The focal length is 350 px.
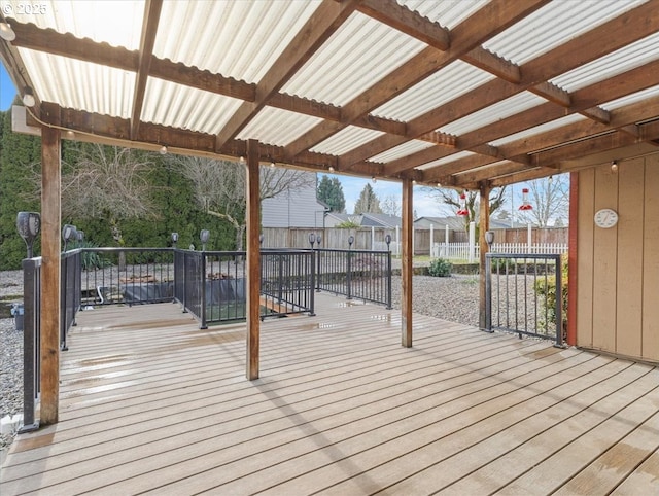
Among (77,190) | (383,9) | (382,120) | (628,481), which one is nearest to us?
(383,9)

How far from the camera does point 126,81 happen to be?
2.10 m

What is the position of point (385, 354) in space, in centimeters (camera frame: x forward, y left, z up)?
(376, -61, -116)

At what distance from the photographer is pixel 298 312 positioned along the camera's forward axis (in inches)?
226

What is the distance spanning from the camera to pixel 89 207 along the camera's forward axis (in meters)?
10.4

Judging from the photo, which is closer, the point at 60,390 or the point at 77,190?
the point at 60,390

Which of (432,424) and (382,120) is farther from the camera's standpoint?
(382,120)

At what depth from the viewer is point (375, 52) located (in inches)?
74.2

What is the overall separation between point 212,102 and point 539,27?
2.02m

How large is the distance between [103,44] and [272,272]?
16.0 ft

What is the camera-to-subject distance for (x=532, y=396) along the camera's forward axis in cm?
275

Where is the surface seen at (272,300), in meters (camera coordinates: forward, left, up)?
(6.74, 1.12, -1.04)

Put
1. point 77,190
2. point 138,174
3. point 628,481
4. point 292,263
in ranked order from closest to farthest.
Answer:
point 628,481, point 292,263, point 77,190, point 138,174

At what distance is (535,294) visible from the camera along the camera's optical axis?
471 centimetres

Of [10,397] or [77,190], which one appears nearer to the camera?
[10,397]

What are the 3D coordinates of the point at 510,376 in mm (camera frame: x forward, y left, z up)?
(3168, -1659, -1177)

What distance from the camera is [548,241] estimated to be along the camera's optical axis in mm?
15500

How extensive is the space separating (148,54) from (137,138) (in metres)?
1.36

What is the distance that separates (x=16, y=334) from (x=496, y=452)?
20.9 ft

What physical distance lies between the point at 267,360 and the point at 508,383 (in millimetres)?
2276

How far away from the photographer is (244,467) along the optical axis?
1881 millimetres

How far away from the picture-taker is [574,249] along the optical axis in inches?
159

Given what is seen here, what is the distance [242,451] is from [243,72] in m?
2.24
